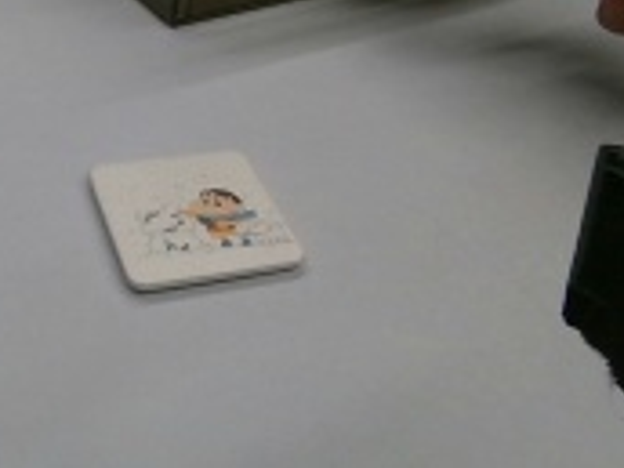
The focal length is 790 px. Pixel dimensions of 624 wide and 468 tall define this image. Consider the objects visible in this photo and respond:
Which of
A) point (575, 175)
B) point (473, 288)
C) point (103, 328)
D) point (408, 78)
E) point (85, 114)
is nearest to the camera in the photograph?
point (103, 328)

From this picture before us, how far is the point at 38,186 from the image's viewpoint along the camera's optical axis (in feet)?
0.835

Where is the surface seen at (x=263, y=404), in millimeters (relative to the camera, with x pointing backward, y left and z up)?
(-214, 14, -45)

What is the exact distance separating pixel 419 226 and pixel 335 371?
0.075 meters

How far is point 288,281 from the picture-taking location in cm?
25.0

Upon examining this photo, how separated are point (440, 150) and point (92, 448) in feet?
0.609

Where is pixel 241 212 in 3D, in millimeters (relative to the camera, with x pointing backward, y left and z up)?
(-260, 24, 7)

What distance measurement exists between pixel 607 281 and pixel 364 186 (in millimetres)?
195

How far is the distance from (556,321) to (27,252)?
0.535 ft

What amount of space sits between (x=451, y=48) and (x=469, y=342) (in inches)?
7.22

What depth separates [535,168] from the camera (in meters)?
0.326

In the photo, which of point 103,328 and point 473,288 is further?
point 473,288

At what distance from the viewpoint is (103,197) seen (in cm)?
25.0

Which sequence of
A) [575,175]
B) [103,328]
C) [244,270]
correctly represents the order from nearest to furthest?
1. [103,328]
2. [244,270]
3. [575,175]

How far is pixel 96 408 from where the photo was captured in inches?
7.88

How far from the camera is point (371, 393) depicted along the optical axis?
22.6 centimetres

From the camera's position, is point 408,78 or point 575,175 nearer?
point 575,175

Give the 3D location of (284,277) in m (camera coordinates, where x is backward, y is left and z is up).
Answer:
(-0.251, 0.009, -0.013)

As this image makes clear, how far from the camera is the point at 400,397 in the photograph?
228 millimetres

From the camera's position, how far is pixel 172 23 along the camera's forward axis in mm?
350

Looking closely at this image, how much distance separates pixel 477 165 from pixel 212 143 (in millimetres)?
102

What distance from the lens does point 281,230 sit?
25.8 centimetres

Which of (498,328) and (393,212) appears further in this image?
(393,212)
